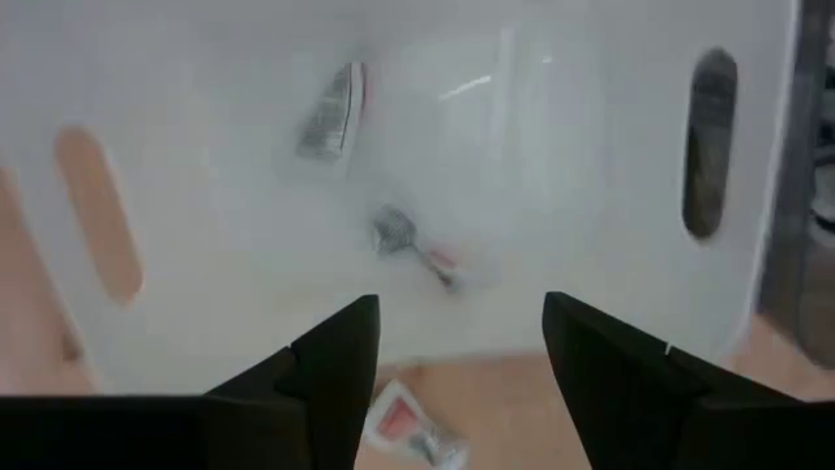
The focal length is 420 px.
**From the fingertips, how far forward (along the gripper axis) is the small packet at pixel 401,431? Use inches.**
roughly 3.2 inches

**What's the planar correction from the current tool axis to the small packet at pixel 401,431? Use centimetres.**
left by 2.1 centimetres, then down by 12.4 centimetres

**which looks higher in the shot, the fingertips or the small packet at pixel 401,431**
the fingertips

